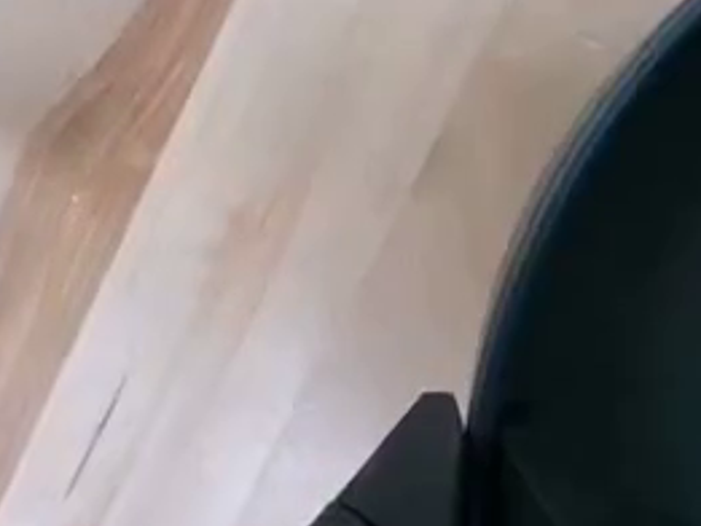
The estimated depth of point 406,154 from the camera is 0.164 m.
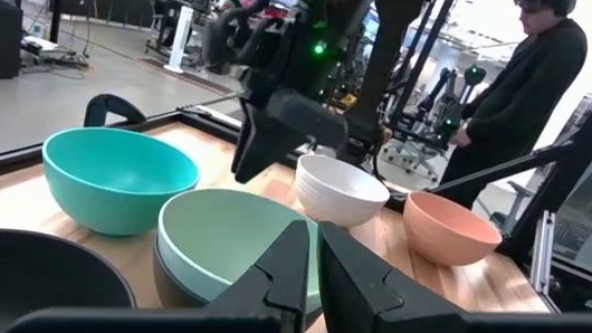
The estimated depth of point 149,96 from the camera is 3.797 m.
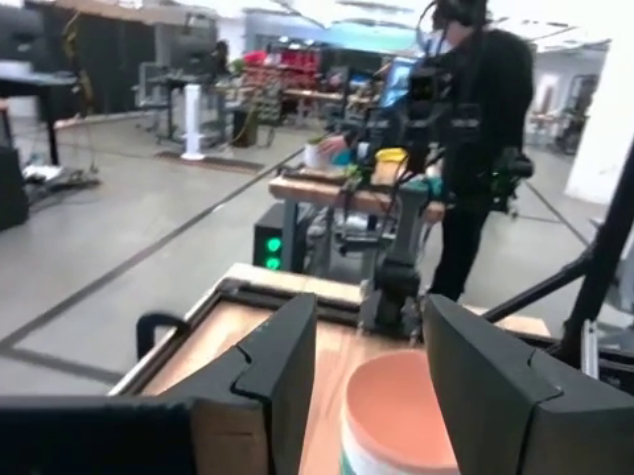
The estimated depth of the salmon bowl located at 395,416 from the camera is 0.413 m.
